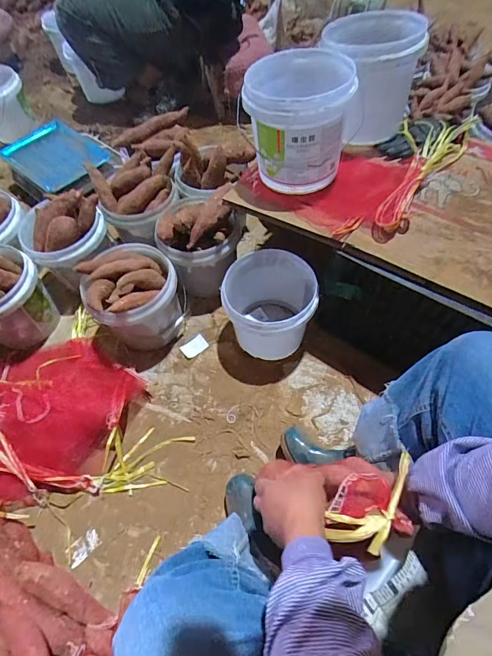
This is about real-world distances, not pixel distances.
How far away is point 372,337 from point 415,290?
172 mm

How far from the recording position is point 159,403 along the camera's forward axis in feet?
2.840

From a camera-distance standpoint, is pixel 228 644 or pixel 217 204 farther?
pixel 217 204

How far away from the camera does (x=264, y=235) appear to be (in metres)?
1.190

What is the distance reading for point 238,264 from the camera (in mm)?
850

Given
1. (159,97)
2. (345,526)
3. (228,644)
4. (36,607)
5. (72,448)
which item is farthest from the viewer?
(159,97)

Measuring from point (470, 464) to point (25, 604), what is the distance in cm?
68.6

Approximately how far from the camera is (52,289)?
3.527ft

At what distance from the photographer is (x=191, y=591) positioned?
1.065ft

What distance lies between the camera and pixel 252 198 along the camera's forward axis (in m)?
0.802

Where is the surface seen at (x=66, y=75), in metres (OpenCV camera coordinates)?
(-1.046, -1.477, 2.108)

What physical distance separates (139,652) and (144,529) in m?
0.486

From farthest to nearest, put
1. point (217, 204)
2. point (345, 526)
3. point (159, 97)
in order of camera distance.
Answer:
1. point (159, 97)
2. point (217, 204)
3. point (345, 526)

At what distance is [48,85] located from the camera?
2126 mm

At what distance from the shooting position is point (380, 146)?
0.858 meters

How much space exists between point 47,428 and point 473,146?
115.0 cm

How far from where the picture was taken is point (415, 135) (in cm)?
83.0

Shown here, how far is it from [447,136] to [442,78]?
0.605 metres

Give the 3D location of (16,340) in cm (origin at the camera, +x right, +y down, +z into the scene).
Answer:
(-61.5, 3.3, 96.5)

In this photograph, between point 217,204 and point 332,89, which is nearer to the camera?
point 332,89

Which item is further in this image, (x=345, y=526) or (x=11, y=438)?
(x=11, y=438)

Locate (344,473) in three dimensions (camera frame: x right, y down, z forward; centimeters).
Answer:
(12.7, 18.7, 46.4)

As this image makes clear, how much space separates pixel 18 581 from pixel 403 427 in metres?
0.677
